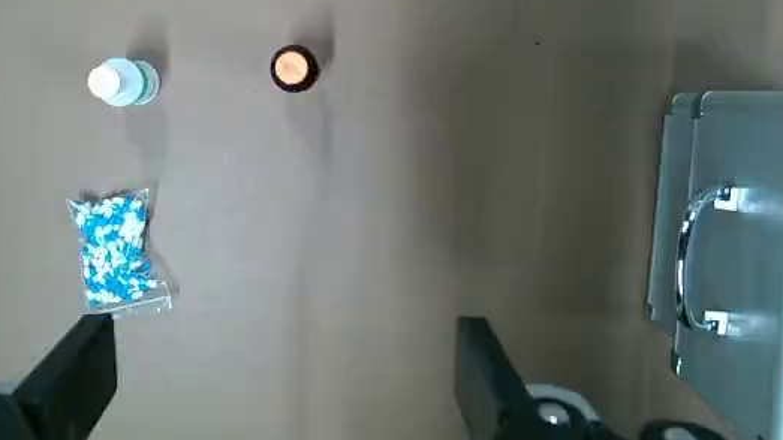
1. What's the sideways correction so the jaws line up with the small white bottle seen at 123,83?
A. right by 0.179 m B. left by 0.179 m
B
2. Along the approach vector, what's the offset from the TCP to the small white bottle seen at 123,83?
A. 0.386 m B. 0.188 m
A
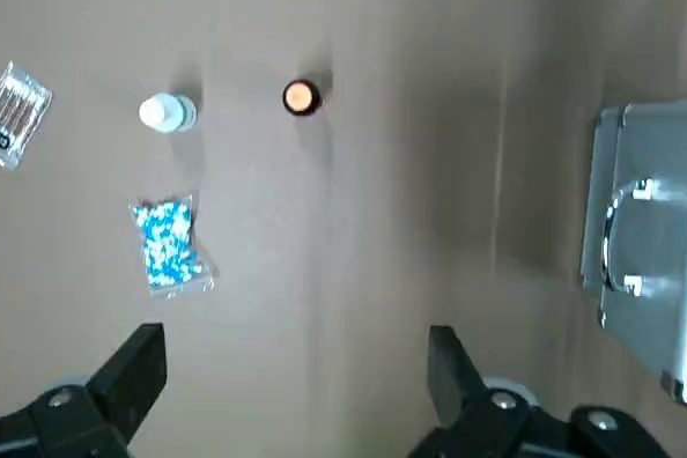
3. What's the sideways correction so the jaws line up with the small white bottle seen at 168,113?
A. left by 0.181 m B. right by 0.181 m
A
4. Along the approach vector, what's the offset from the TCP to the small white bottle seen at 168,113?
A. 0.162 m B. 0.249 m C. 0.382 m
C
